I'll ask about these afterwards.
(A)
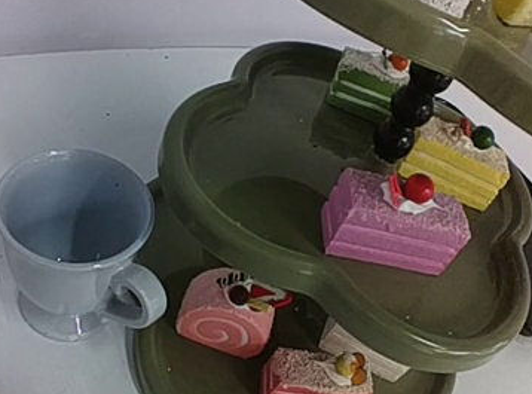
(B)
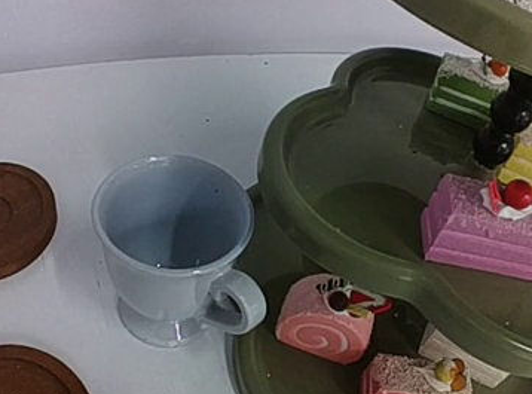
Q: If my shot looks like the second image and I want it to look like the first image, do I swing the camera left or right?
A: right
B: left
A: A
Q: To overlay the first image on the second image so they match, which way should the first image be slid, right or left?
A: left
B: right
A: B
